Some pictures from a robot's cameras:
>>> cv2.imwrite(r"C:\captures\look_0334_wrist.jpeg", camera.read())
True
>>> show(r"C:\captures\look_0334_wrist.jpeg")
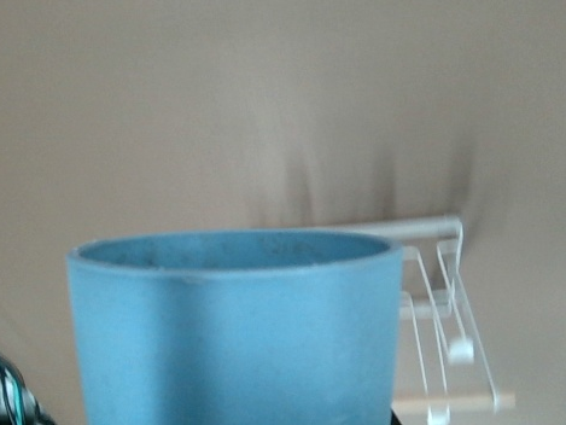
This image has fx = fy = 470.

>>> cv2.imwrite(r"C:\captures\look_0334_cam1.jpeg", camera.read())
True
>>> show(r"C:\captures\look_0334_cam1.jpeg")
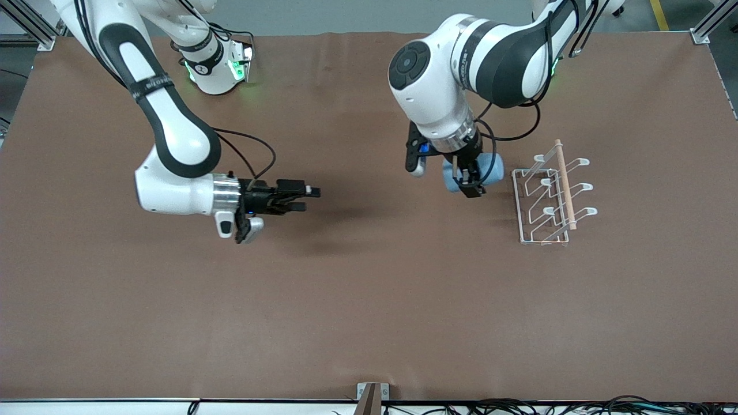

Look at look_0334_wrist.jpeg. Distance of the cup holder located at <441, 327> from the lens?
59.6 cm

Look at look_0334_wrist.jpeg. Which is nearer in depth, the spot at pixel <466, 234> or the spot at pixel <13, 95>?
The spot at pixel <13, 95>

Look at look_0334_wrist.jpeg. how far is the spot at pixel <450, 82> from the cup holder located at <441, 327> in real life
32.6 cm

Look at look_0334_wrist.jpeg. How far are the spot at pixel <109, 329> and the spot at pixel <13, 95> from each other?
41.5 cm

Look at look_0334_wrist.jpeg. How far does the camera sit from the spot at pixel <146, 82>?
41.8 cm

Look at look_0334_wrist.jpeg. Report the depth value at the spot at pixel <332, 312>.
9.4 cm

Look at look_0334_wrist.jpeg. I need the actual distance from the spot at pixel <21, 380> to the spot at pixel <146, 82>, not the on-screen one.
54.5 cm

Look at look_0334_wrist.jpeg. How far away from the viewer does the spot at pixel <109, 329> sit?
9.2 cm

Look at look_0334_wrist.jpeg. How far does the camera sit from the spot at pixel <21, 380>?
69.7 cm

